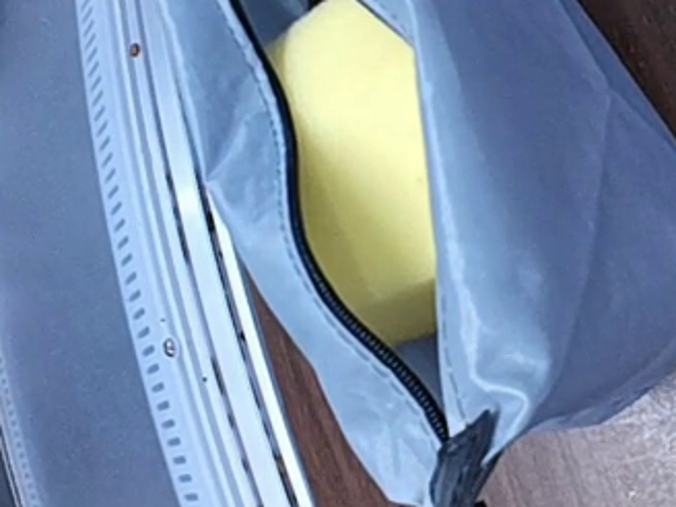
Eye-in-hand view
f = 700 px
Prompt: Report the depth value at the spot at pixel (369, 400).
Response: 13.1 centimeters

Prompt: Range to the spot at pixel (246, 491)?
Response: 34.6 centimeters

Prompt: How far away from the viewer does the spot at pixel (277, 349) sit?
Response: 31.6 centimeters

Prompt: Need the farther of the spot at pixel (520, 388) and the spot at pixel (23, 192) from the camera.
Response: The spot at pixel (23, 192)

Prompt: how far away is the spot at pixel (668, 87) from the camera in this shot
Response: 17.3 centimeters

Prompt: the camera and the spot at pixel (172, 437) more than 90 centimeters apart?
Response: Nope

Prompt: how far is it the spot at pixel (668, 87) to the spot at pixel (277, 349)
Response: 20.5 centimeters

